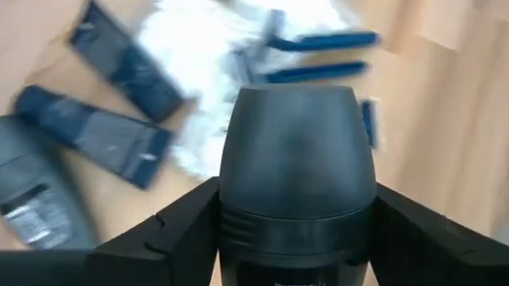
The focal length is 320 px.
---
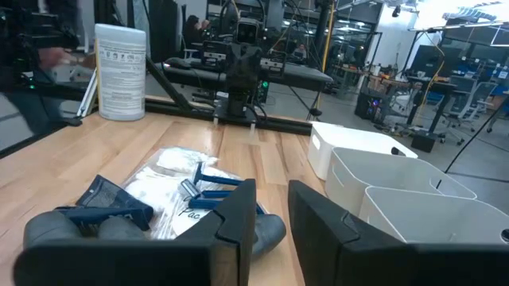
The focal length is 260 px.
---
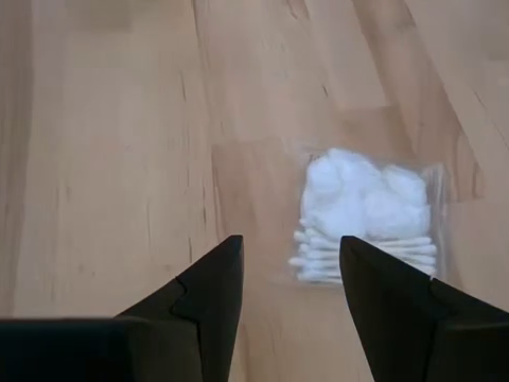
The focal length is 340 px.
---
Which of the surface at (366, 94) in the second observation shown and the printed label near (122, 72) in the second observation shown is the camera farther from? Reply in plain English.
Looking at the surface at (366, 94) in the second observation shown and the printed label near (122, 72) in the second observation shown, the one further back is the surface at (366, 94) in the second observation shown.

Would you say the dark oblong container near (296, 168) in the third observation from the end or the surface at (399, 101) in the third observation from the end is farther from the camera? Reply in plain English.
Between the surface at (399, 101) in the third observation from the end and the dark oblong container near (296, 168) in the third observation from the end, the one that lies farther from the camera is the surface at (399, 101) in the third observation from the end.

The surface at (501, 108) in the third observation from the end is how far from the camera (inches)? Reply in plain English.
The surface at (501, 108) in the third observation from the end has a depth from the camera of 9.9 inches.

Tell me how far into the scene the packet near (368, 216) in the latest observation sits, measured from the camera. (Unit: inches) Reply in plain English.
The packet near (368, 216) in the latest observation has a depth from the camera of 7.4 inches.

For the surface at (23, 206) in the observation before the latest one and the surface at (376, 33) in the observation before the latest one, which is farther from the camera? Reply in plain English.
Of the two, the surface at (23, 206) in the observation before the latest one and the surface at (376, 33) in the observation before the latest one, the farther is the surface at (376, 33) in the observation before the latest one.

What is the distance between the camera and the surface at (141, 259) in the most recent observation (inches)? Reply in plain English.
The camera is separated from the surface at (141, 259) in the most recent observation by 7.6 inches.

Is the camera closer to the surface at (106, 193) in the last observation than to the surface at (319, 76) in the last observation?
yes

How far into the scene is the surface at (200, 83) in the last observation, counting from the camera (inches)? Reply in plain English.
In camera coordinates, the surface at (200, 83) in the last observation has a depth of 9.5 inches.

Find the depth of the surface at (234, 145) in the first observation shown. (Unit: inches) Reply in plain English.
Measured from the camera, the surface at (234, 145) in the first observation shown is 3.3 inches away.

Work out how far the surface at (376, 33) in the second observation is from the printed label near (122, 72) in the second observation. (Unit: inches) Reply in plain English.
A straight line from the surface at (376, 33) in the second observation to the printed label near (122, 72) in the second observation would be 199.8 inches long.

